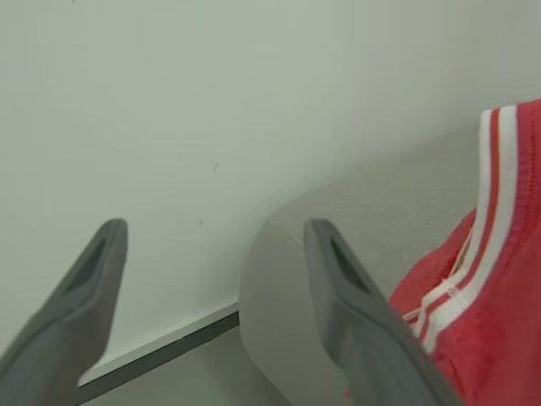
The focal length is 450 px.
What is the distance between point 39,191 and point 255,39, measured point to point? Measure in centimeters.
36.0 cm

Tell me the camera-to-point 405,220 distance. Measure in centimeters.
55.4 cm

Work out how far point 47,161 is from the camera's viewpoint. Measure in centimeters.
49.8 cm

